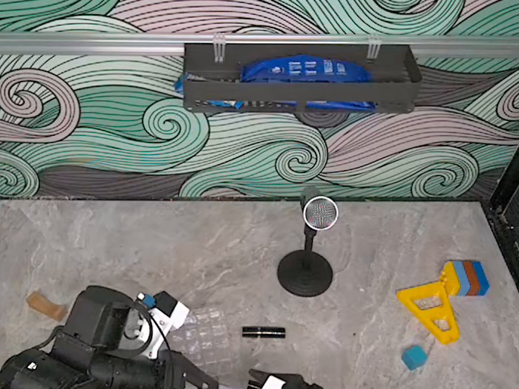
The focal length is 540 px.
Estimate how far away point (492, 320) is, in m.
1.04
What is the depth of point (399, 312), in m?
1.04
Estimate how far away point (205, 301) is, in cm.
105.9
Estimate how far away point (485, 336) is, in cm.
101.5
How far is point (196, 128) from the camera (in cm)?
113.9
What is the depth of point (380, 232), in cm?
118.1
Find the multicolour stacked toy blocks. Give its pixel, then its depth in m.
(471, 278), 1.070 m
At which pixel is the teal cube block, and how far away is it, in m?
(414, 358), 0.972 m
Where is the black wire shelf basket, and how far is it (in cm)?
(225, 78), 95.9 cm
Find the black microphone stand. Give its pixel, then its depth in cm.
(305, 272), 109.2 cm
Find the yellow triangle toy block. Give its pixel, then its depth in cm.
(432, 303), 106.5 cm
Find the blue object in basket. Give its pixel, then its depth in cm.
(281, 70), 94.5 cm
